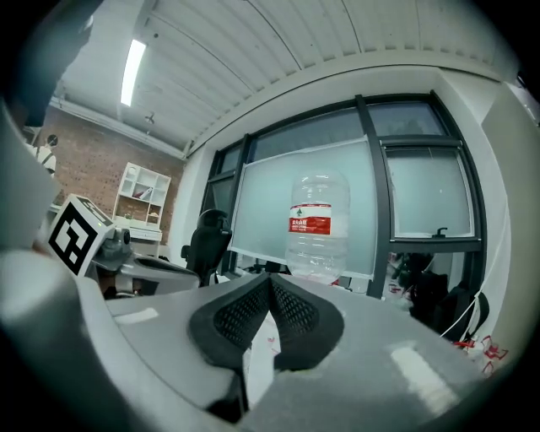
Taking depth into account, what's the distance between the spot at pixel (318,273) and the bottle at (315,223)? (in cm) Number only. 16.7
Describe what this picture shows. A wide-angle view from a gripper shows a large clear plastic bottle with a red and white label in front of windows, in a room with a brick wall, a white shelf unit and a black chair.
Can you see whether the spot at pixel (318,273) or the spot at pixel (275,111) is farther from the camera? spot at pixel (275,111)
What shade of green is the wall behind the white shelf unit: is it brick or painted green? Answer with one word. Brick
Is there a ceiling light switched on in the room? Yes, a bright one.
